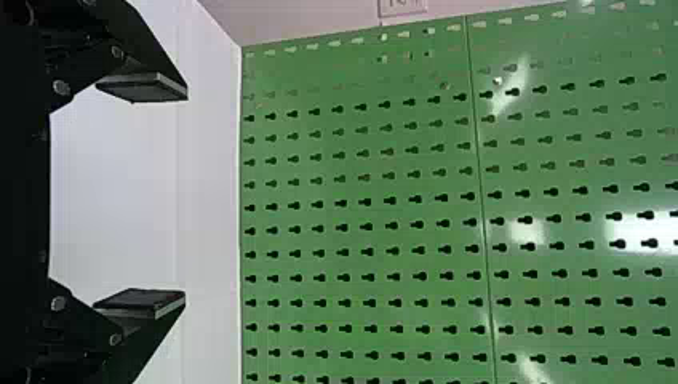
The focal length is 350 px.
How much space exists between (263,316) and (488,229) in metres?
0.480

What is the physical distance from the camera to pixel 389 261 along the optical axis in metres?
0.678

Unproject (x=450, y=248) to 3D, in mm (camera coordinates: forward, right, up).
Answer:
(667, 217, -105)

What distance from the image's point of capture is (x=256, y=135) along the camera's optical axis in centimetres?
75.7

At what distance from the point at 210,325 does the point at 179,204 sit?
0.229m

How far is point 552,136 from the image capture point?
0.648 metres

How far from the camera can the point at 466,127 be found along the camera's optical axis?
0.679 meters

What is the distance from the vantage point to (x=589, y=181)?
62.8cm

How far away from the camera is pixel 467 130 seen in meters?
0.678

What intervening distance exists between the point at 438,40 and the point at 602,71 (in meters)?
0.309

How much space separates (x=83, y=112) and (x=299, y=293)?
0.478 metres

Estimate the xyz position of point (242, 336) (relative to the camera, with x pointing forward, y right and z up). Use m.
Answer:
(0.714, -0.199, -0.296)

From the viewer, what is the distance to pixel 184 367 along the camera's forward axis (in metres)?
0.541

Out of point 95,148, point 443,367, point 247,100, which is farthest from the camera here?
point 247,100

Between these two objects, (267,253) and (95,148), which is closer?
(95,148)

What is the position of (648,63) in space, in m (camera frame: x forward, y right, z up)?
(0.634, 0.574, 0.243)

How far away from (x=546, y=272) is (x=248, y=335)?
59.0cm

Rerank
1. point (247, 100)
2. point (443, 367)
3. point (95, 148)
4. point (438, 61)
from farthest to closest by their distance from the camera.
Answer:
point (247, 100)
point (438, 61)
point (443, 367)
point (95, 148)

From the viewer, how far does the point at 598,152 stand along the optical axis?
24.84 inches

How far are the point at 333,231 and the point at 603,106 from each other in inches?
22.22

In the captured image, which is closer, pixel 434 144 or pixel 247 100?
pixel 434 144

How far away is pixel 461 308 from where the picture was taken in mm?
645

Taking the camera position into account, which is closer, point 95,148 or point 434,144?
point 95,148
